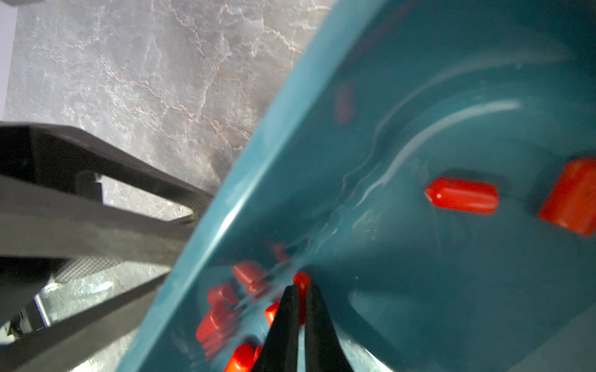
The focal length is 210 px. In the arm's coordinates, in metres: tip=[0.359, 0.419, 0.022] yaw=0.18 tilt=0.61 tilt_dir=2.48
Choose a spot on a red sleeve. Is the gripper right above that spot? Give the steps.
Red sleeve: pixel (301, 278)
Spot straight below the gripper: (304, 295)
Error right in the picture ≈ 0.000 m
Error up in the picture ≈ 0.009 m
Picture right, in the arm's axes = (cos(yaw), sin(yaw)) = (cos(0.18), sin(0.18)) = (0.984, 0.179)
Picture up, in the arm's axes = (-sin(yaw), cos(yaw)) = (-0.179, 0.984)
Move = error right × picture right + error up × picture up = 0.000 × (0.984, 0.179) + 0.009 × (-0.179, 0.984) = (-0.002, 0.009) m
Goal = tip + move = (0.359, 0.419) + (-0.002, 0.009) = (0.357, 0.428) m
Distance to move = √((-0.002)² + 0.009²) = 0.009 m
Lined up (within 0.02 m)? 0.009 < 0.02, so yes
